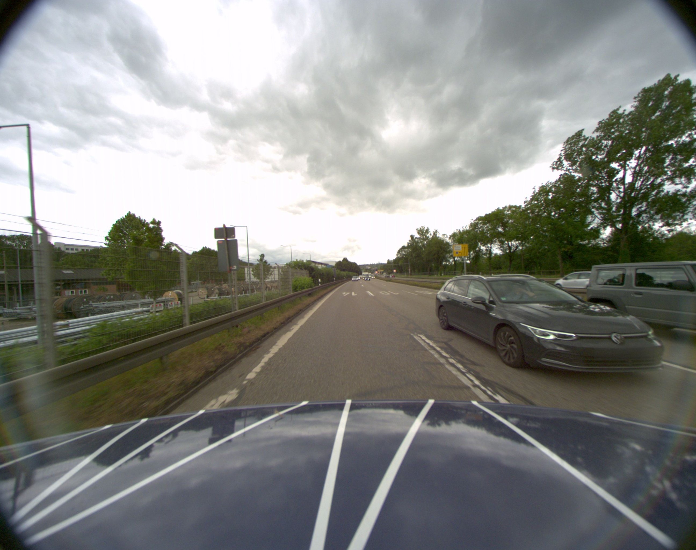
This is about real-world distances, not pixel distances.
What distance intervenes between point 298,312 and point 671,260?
4616cm

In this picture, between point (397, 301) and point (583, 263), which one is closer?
point (397, 301)

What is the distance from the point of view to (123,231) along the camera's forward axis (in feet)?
158

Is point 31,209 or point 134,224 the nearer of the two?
point 31,209

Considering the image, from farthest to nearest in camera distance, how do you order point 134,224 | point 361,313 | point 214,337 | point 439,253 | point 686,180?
point 439,253 > point 134,224 > point 686,180 > point 361,313 > point 214,337

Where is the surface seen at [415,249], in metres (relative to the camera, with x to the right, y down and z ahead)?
(21.36, -9.09, 78.73)

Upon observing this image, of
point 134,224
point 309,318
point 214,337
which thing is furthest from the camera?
point 134,224

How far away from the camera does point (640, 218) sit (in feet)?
86.0

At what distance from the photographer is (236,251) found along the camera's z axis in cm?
688

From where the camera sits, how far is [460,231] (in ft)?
205

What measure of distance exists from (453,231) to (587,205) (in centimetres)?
4379

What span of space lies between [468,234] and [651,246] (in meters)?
29.5

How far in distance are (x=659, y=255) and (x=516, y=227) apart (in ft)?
51.0

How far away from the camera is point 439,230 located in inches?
3053

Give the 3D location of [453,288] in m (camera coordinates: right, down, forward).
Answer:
(2.66, 0.28, 6.24)

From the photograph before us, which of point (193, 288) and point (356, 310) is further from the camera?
point (356, 310)

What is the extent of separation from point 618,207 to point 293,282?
33278 millimetres

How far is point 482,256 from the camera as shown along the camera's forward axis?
190 ft

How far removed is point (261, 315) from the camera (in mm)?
7310

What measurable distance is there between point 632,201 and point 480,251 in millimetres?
33213

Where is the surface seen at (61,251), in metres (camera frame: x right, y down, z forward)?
(-3.80, -0.35, 3.23)

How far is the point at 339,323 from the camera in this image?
8.62 metres

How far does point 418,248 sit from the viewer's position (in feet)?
252
